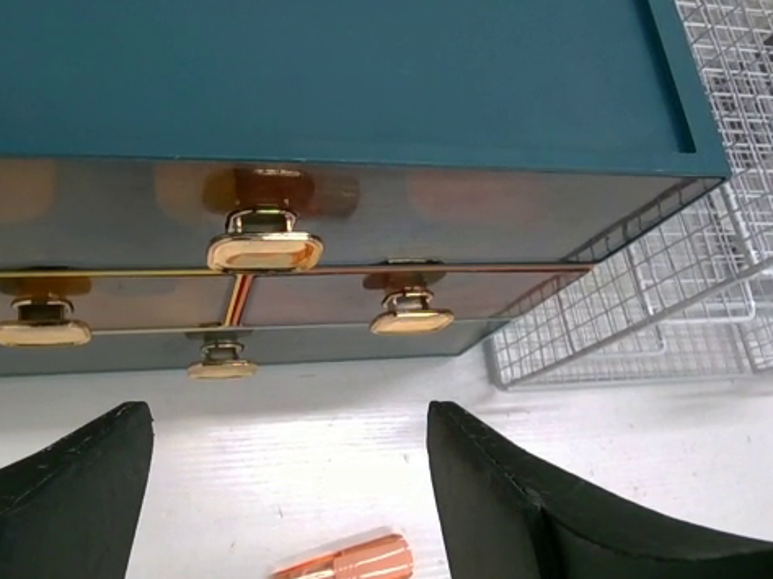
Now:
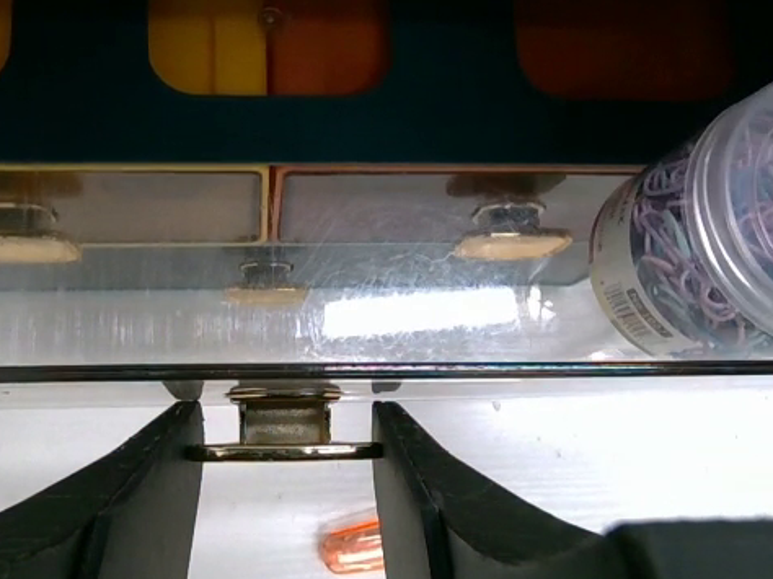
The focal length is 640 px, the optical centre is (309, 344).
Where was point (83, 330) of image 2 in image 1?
[57, 408]
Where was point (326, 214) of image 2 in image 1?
[276, 304]
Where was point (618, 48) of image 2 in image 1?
hidden
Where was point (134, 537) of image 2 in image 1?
on the gripper
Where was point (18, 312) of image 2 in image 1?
out of view
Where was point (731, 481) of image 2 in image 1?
hidden
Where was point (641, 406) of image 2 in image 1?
hidden
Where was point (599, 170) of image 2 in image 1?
[467, 270]
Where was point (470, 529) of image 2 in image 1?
on the gripper
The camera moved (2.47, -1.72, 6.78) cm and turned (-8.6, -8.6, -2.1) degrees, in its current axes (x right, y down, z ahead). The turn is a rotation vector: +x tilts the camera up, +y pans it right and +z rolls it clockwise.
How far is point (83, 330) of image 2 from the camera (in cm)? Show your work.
In image 1: (57, 408)
Lens distortion: small
Corrected for the turn = (57, 408) rotated by (8.6, 8.6, 2.1) degrees = (163, 304)
Parallax in x = 163 − 83 = 80 px
Pixels from centre = 163 − 309 = -146 px
Depth = (focal length × move right − pixels from centre × move ahead) / parallax = (640 × 2.47 − (-146) × 6.78) / 80 = (1580.8 − (-989.88)) / 80 = 2570.68 / 80 = 32.1 cm
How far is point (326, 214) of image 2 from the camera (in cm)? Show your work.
In image 1: (276, 304)
Lens distortion: small
Corrected for the turn = (276, 304) rotated by (8.6, 8.6, 2.1) degrees = (376, 206)
Parallax in x = 376 − 326 = 50 px
Pixels from centre = 376 − 309 = 67 px
Depth = (focal length × move right − pixels from centre × move ahead) / parallax = (640 × 2.47 − 67 × 6.78) / 50 = (1580.8 − 454.26) / 50 = 1126.54 / 50 = 22.5 cm
